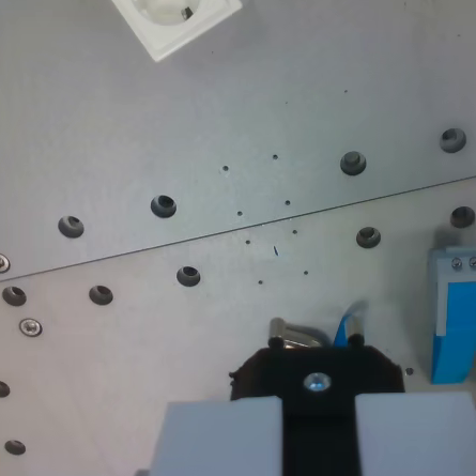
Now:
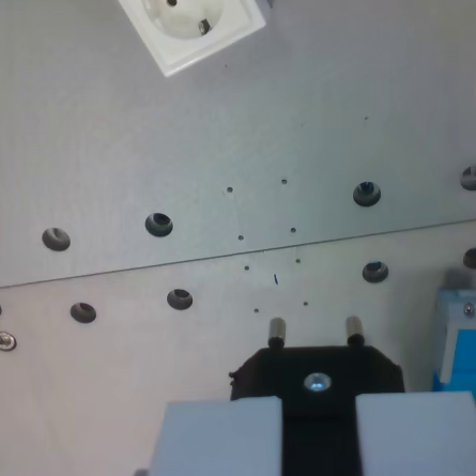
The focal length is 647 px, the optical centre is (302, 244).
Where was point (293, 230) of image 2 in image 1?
[288, 203]
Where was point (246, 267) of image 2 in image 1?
[247, 242]
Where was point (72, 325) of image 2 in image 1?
[91, 308]
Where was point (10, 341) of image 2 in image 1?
[36, 327]
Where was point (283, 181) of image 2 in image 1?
[275, 156]
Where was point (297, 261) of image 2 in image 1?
[294, 232]
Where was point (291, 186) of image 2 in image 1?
[282, 161]
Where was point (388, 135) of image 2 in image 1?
[368, 105]
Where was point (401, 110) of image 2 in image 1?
[378, 81]
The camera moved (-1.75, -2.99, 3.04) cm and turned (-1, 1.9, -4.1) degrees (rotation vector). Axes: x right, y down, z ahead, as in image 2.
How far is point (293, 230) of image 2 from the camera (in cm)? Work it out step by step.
In image 1: (288, 203)
Lens distortion: small
Without the rotation = (288, 203) rotated by (1, -1.9, 4.1) degrees = (270, 190)
Disparity in y = 190 - 230 = -40 px
Pixels from centre = 190 - 244 = -54 px
Depth = (focal length * move down - pixels from centre * move ahead) / disparity = (647 * (-2.99) - (-54) * 3.04) / (-40) = (-1934.53 - (-164.16)) / (-40) = -1770.37 / (-40) = 44.3 cm
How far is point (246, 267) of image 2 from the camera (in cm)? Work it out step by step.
In image 1: (247, 242)
Lens distortion: small
Without the rotation = (247, 242) rotated by (1, -1.9, 4.1) degrees = (226, 226)
Disparity in y = 226 - 267 = -41 px
Pixels from centre = 226 - 244 = -18 px
Depth = (focal length * move down - pixels from centre * move ahead) / disparity = (647 * (-2.99) - (-18) * 3.04) / (-41) = (-1934.53 - (-54.72)) / (-41) = -1879.81 / (-41) = 45.8 cm
